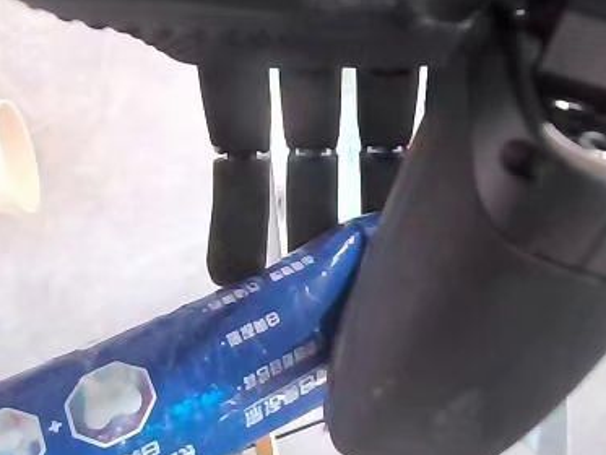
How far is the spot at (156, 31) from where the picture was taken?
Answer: approximately 7 centimeters
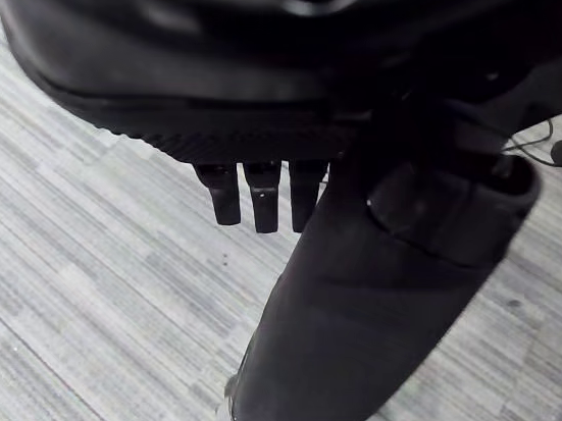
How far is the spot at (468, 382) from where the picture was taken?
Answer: approximately 55 centimeters
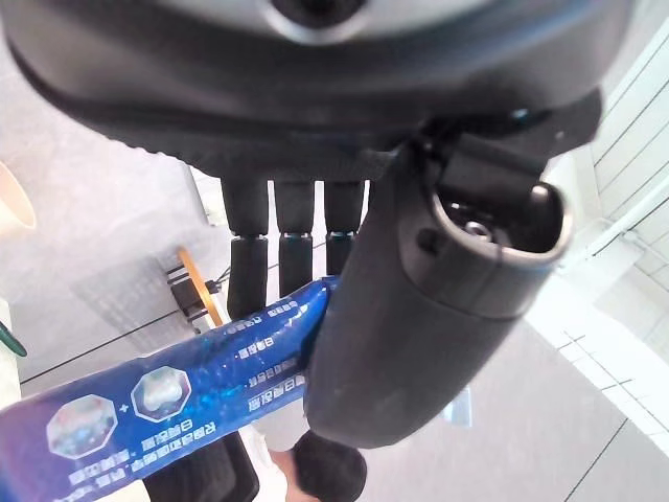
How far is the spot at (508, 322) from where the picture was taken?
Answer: approximately 6 centimeters
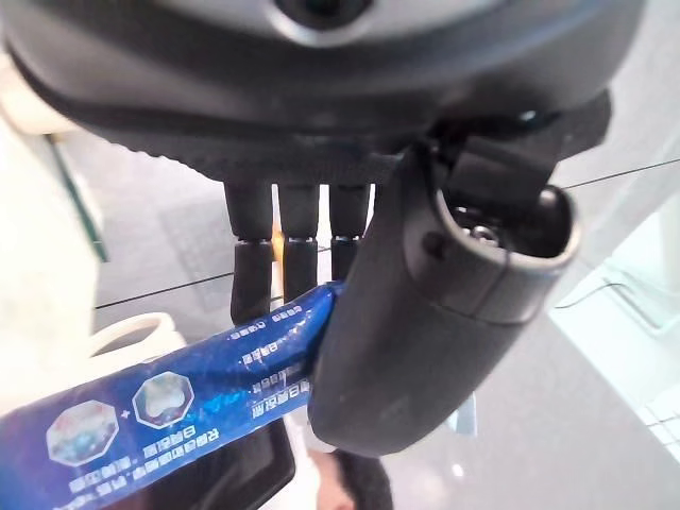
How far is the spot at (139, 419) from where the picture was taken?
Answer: approximately 8 centimeters
